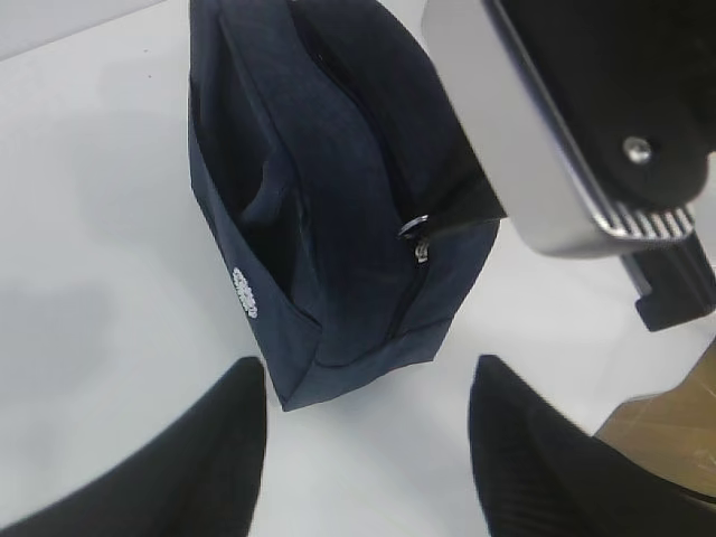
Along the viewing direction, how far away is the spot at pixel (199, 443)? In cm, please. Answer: 8.3
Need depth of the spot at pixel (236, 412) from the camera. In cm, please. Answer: 9.4
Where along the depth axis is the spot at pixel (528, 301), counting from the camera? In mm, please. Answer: 450
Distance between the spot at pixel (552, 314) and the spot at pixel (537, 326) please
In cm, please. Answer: 1.8
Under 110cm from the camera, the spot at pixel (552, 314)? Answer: yes
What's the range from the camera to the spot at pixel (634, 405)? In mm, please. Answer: 415
